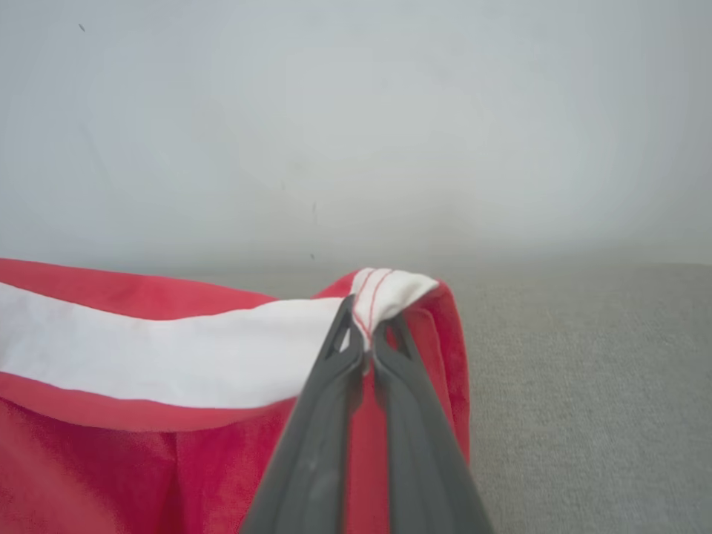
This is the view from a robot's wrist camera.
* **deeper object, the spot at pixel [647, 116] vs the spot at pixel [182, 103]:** The spot at pixel [182, 103].
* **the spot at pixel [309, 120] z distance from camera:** 0.429 metres.
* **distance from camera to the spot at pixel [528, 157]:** 0.410 metres.
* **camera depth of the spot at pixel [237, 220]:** 0.543 metres.
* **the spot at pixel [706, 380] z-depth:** 0.247 metres.
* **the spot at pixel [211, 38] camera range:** 0.391 metres.
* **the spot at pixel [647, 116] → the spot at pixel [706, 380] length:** 0.271 metres.
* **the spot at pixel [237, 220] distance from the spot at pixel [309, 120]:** 0.192 metres.
